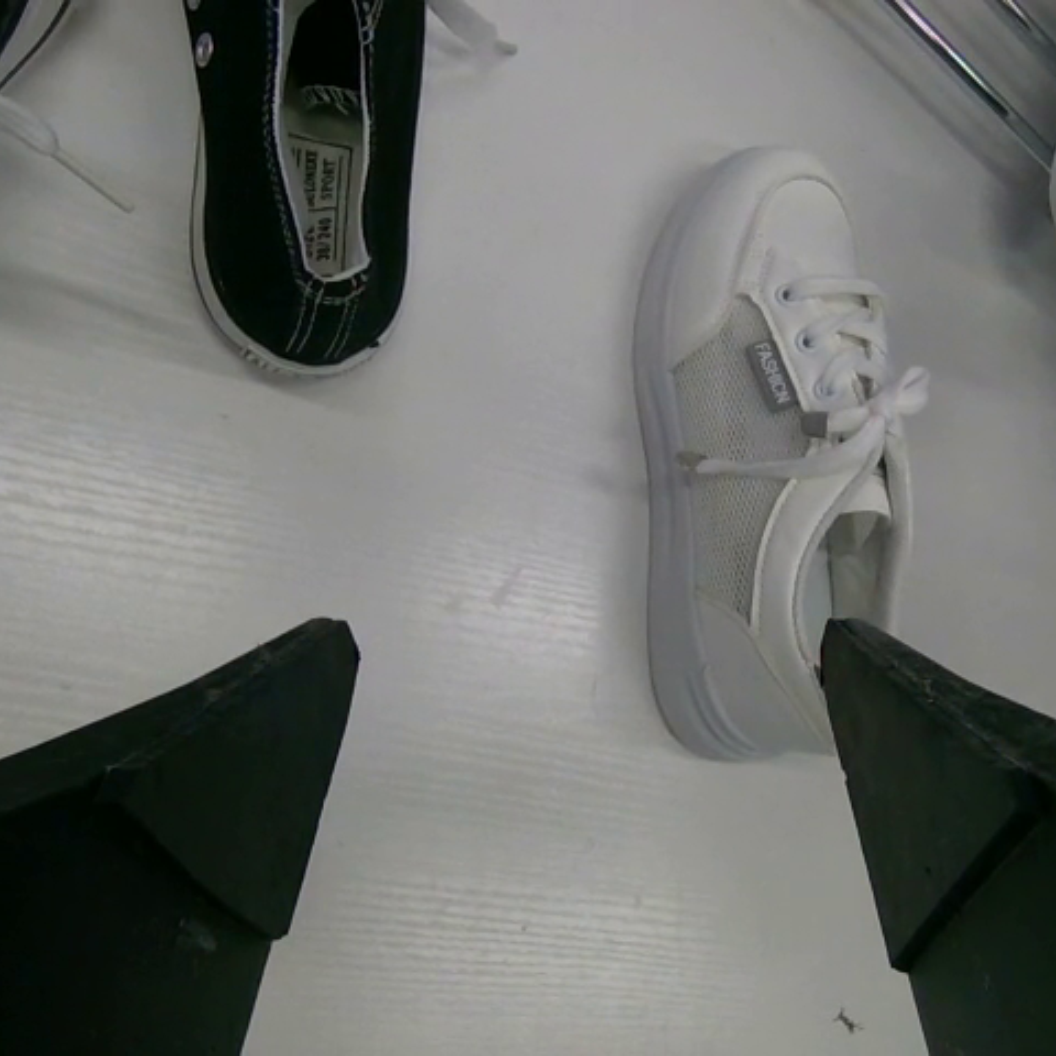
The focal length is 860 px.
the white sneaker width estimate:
9.7 cm.
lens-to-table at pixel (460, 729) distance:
29.6 cm.
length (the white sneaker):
22.9 cm.
